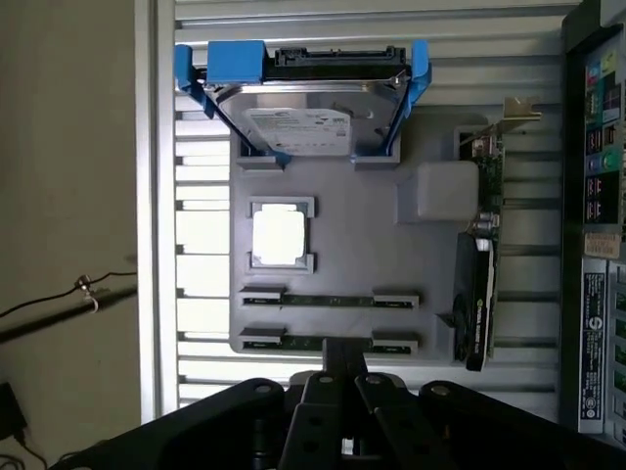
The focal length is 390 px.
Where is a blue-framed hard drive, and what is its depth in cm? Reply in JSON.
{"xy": [299, 117], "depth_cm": 21.9}
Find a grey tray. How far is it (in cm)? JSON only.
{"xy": [342, 245], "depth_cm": 32.8}
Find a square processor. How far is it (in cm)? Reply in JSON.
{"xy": [279, 235], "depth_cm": 31.8}
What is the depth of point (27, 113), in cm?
125.6
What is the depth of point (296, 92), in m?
0.18
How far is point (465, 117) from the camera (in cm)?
32.1
